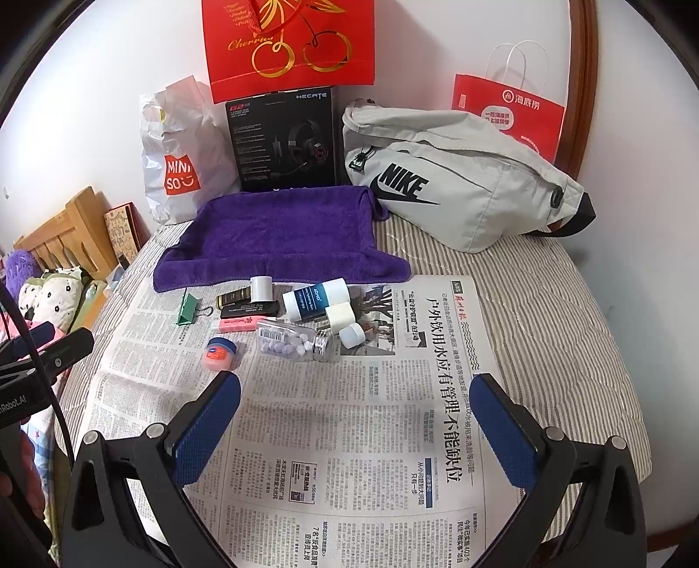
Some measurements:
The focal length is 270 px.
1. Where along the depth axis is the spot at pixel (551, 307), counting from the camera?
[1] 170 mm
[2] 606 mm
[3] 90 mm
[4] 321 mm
4
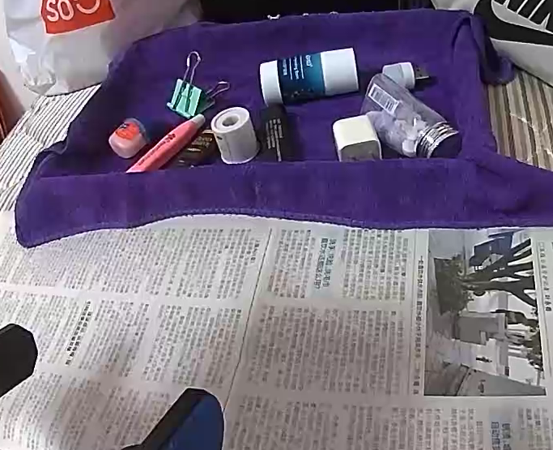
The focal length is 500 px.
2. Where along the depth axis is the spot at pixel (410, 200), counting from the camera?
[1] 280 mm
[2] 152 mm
1
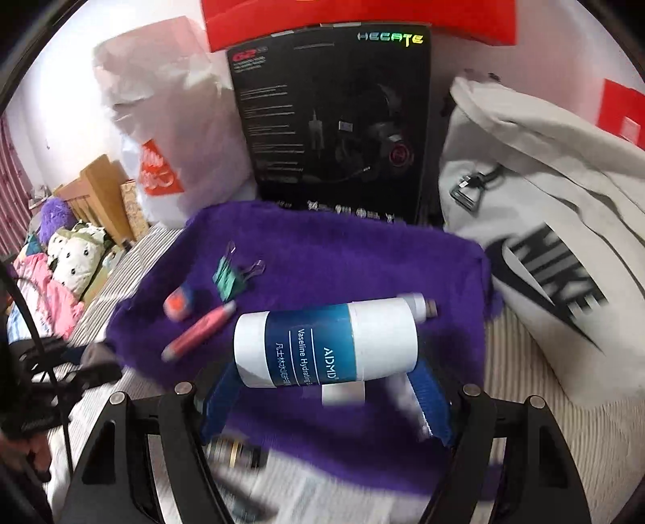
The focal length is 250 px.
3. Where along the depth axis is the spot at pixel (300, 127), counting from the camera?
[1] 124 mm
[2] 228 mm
2
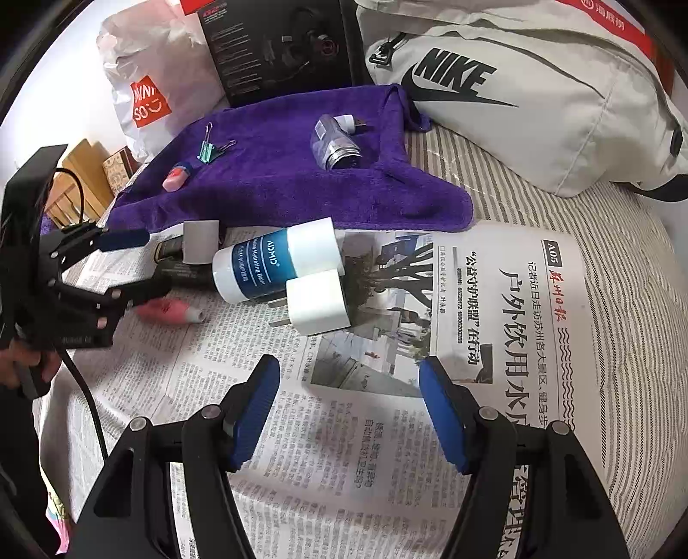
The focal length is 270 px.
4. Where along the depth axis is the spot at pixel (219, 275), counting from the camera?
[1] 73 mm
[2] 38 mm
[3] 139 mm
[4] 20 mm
3
